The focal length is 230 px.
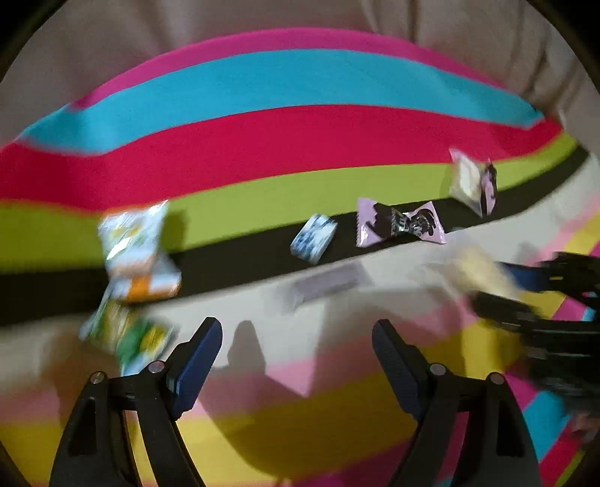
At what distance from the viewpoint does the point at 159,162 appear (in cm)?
15.6

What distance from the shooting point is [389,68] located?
0.163 metres

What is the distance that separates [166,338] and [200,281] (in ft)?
0.151

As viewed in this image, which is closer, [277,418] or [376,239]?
[277,418]

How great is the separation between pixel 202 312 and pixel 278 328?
0.050m

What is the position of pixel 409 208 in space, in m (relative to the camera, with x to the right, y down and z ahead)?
(0.098, -0.042, 0.186)

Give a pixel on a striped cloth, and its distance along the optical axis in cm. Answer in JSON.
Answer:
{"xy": [262, 127], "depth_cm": 17.1}

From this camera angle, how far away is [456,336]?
125 mm

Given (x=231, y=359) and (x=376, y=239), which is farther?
(x=376, y=239)

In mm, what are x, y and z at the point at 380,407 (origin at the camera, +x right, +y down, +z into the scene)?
(46, 86, 104)

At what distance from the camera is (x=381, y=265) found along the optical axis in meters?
0.155

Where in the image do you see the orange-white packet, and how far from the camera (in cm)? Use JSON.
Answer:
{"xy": [138, 251], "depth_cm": 12.7}

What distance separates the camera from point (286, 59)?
0.485 feet

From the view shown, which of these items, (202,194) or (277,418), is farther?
(202,194)

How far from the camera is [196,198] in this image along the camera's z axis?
16.8 centimetres

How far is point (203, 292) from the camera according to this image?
14.3 centimetres

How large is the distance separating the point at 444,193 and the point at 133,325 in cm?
29.5

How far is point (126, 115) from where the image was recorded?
0.132 m

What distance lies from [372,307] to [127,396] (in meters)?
0.140

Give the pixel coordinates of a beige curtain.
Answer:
[224,22]
